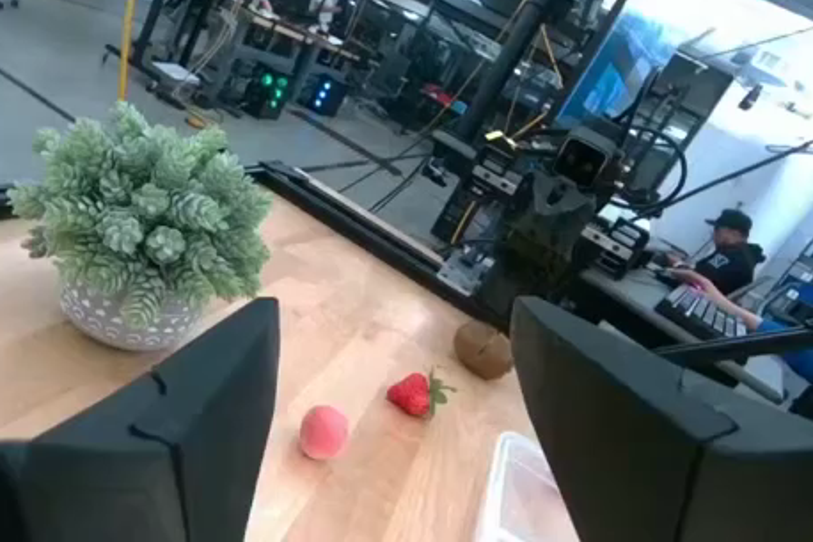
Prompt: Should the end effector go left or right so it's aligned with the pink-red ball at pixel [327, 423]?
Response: left

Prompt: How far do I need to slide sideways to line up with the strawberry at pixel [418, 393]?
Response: right 4.4 centimeters

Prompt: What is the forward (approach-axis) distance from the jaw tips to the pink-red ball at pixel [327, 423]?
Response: roughly 19.8 centimeters

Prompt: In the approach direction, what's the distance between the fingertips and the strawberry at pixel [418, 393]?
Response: roughly 29.1 centimeters

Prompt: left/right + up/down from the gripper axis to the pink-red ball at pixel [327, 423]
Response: left 2.4 centimeters; down 18.2 centimeters

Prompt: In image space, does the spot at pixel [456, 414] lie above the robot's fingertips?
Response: no

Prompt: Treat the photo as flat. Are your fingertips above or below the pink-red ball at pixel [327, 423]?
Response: above

